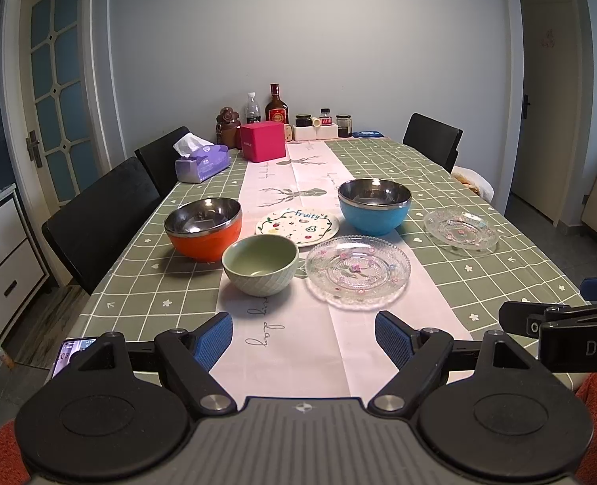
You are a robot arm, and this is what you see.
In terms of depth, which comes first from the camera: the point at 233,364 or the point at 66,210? The point at 233,364.
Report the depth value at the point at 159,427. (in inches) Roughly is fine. 2 inches.
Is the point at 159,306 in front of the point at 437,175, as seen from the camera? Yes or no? Yes.
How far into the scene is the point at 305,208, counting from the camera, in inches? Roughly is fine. 23 inches.
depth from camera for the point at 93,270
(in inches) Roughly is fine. 16 inches.
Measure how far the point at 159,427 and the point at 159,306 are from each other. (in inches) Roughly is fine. 14 inches.
